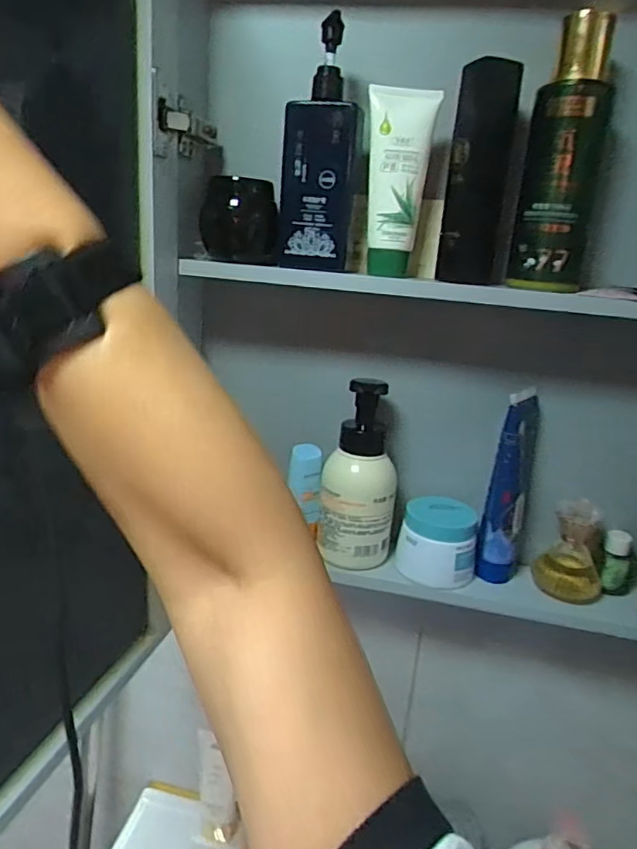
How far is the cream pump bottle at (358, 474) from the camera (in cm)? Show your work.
Edges: (365, 377), (353, 571)
Actual span: about 18.9 cm
Apparent span = sqrt((365 - 353)^2 + (571 - 377)^2) = 194 px
Focal length: about 580 px
Distance = focal length * actual span / apparent span = 580 * 18.9 / 194 = 56.5 cm
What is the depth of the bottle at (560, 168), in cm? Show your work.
Edges: (591, 8), (539, 290)
Actual span: about 23.1 cm
Apparent span = sqrt((591 - 539)^2 + (290 - 8)^2) = 287 px
Distance = focal length * actual span / apparent span = 580 * 23.1 / 287 = 46.7 cm
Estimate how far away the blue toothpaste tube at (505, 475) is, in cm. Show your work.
Edges: (522, 392), (493, 584)
Actual span: about 18.7 cm
Apparent span = sqrt((522 - 493)^2 + (584 - 392)^2) = 194 px
Distance = focal length * actual span / apparent span = 580 * 18.7 / 194 = 55.9 cm
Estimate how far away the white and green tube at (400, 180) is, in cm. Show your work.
Edges: (406, 87), (389, 277)
Actual span: about 16.2 cm
Apparent span = sqrt((406 - 389)^2 + (277 - 87)^2) = 191 px
Distance = focal length * actual span / apparent span = 580 * 16.2 / 191 = 49.2 cm
